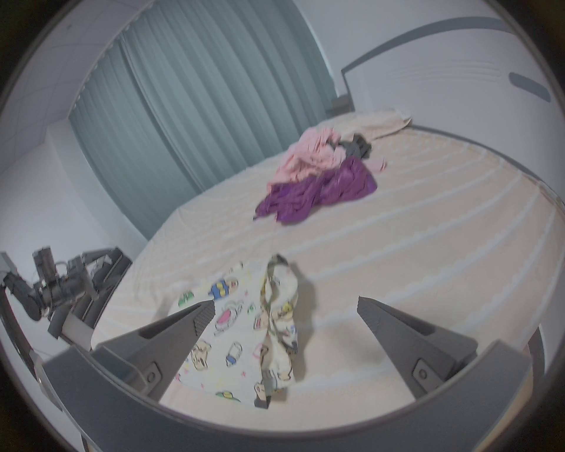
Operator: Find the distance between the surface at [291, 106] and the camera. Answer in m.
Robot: 1.226
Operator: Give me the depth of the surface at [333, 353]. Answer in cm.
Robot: 14.8
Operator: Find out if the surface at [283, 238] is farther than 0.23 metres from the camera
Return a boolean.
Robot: true
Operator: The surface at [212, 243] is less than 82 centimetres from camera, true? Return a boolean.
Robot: true
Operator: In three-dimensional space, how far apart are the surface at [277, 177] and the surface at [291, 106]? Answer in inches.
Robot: 47.1
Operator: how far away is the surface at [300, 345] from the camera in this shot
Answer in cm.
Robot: 17.2
